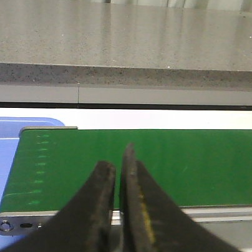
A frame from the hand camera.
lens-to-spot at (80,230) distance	7.0 cm
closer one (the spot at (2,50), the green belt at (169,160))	the green belt at (169,160)
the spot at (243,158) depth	40.8 cm
